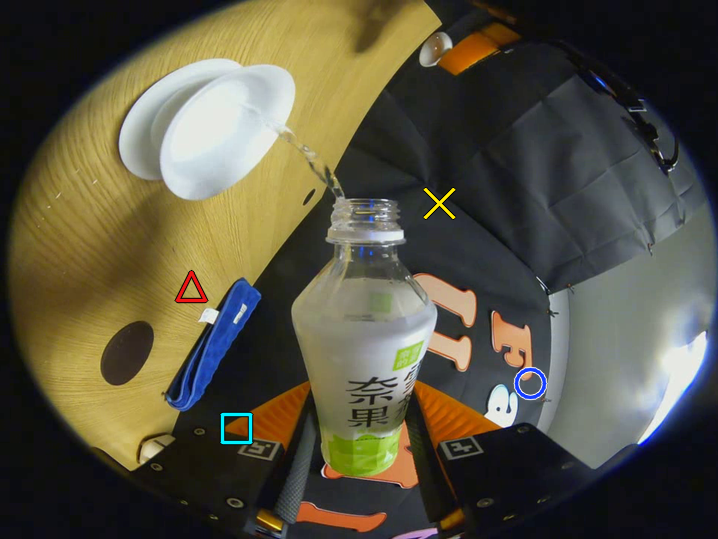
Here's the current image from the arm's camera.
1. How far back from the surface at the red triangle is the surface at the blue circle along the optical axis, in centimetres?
52.6
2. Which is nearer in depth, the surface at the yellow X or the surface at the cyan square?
surface at the cyan square
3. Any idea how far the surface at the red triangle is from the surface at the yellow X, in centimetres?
88.6
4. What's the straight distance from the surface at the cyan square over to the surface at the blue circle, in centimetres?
122.4
